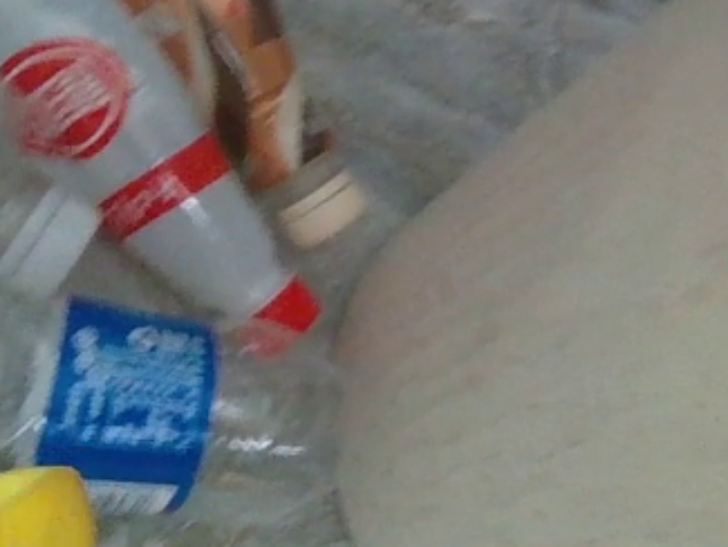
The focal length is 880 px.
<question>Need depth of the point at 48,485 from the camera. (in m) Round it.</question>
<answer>Roughly 0.09 m</answer>
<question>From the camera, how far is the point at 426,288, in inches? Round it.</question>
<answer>Roughly 11 in</answer>
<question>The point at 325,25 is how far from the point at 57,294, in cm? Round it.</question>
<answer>Roughly 17 cm</answer>
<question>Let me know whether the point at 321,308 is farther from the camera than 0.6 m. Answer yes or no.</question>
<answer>No</answer>
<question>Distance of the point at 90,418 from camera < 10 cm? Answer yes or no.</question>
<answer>No</answer>
